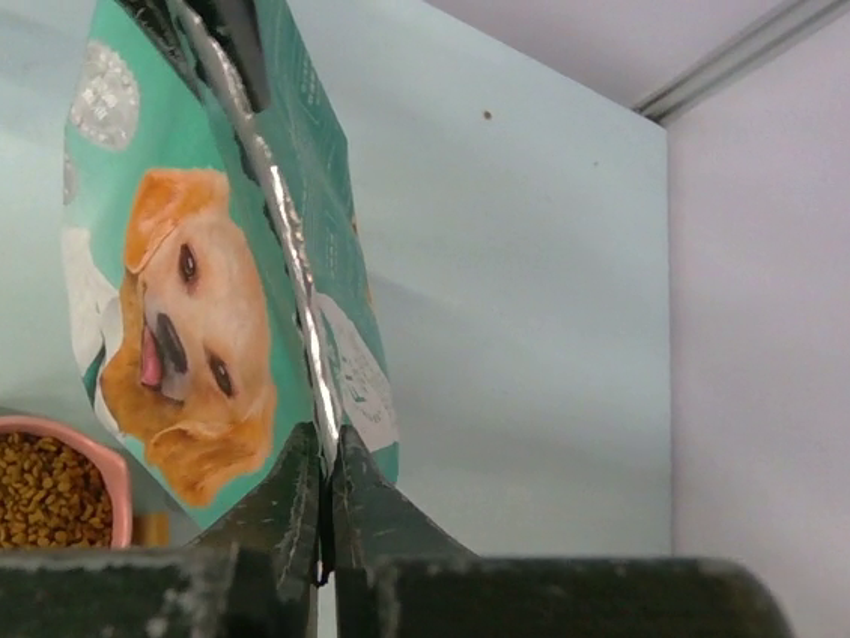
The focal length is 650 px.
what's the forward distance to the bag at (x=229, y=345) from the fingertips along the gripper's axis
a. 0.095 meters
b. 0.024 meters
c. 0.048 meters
c

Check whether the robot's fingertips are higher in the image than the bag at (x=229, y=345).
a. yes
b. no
b

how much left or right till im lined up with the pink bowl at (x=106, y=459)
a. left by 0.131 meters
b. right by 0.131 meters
a

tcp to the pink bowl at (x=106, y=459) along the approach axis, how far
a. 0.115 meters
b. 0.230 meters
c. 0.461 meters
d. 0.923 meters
a

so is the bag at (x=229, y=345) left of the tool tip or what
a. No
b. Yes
b

